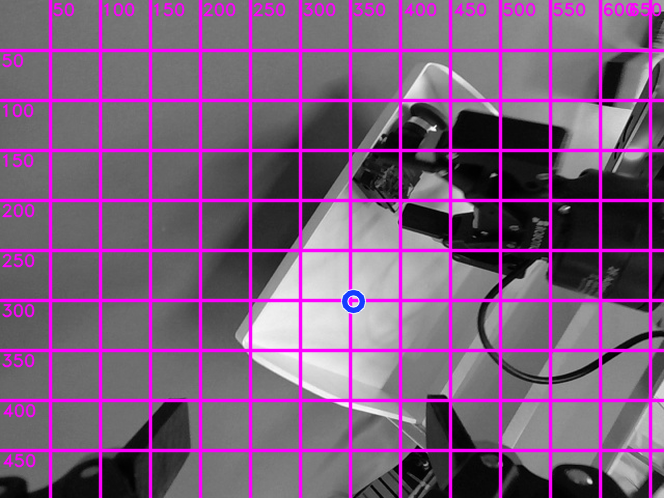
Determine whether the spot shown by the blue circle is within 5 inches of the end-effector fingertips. no
